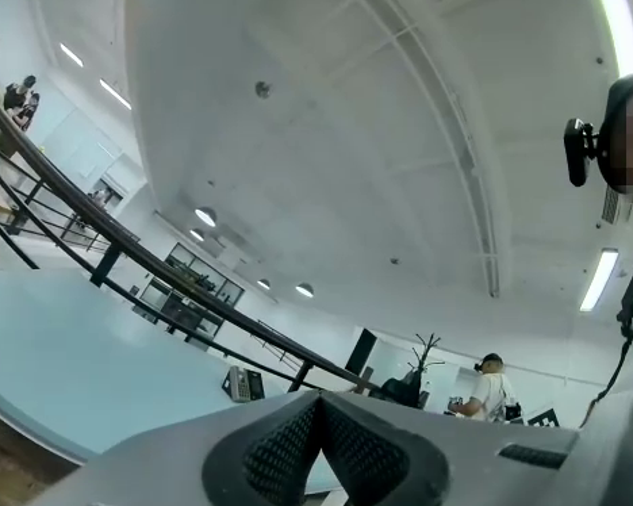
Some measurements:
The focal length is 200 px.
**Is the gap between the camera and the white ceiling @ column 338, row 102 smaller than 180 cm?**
no

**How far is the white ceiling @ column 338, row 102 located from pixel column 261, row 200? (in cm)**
Looks like 237.8 cm.

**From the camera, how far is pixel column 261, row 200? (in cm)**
It's 408.8 cm away.

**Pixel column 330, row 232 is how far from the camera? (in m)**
Around 3.934 m.

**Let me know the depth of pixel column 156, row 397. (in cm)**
Somewhere near 38.0 cm.

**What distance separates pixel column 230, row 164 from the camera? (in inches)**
Around 144.7 in.

